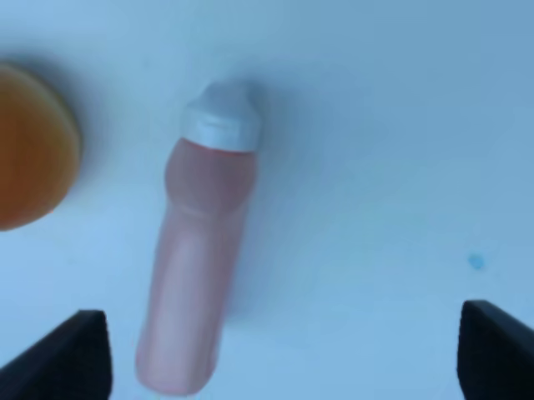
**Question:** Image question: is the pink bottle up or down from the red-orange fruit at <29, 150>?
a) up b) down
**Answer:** b)

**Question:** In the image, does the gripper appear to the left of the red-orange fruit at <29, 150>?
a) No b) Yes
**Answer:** a)

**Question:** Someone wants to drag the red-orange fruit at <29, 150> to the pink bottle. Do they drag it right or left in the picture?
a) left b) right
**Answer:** b)

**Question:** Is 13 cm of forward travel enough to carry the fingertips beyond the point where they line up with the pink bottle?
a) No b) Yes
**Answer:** b)

